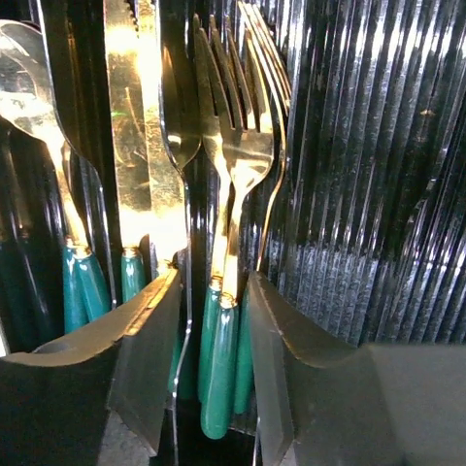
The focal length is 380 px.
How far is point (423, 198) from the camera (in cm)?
14.0
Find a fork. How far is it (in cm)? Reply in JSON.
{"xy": [249, 136], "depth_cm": 14.3}
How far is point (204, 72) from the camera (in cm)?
13.9
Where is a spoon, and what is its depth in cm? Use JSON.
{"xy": [9, 58], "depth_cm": 13.5}
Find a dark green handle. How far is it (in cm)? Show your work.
Location: (217, 398)
Endpoints: (209, 371), (234, 374)
Span in pixels = √((234 - 209)² + (374 - 371)²) = 25 px
Actual span ≈ 1.2 cm
Distance from the camera = focal length · actual span / span in pixels = 380 · 1.2 / 25 = 18.2 cm
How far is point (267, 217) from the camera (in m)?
0.16
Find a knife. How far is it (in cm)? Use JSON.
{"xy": [125, 60], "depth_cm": 14.4}
